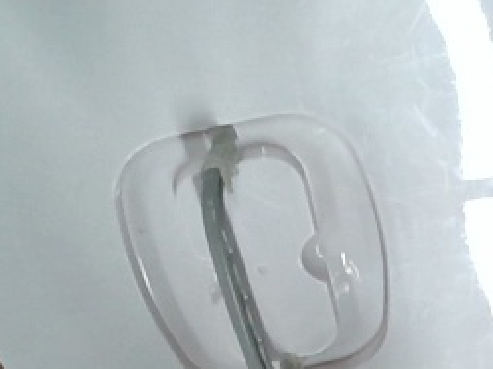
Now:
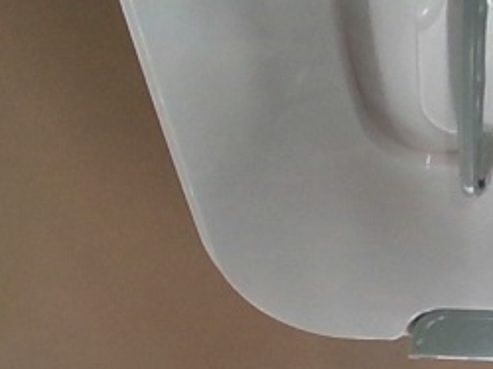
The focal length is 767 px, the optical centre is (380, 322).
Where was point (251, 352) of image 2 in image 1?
out of view
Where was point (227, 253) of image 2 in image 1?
out of view
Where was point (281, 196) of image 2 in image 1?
out of view
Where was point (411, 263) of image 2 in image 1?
out of view
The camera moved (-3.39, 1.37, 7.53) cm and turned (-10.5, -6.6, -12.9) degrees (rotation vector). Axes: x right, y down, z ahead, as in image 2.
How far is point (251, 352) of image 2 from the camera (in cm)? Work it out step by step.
Match in image 1: out of view, so can't triangulate
Depth by eye ≈ 61.0 cm
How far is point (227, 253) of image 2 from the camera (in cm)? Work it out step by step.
Match in image 1: out of view, so can't triangulate
Depth by eye ≈ 31.6 cm
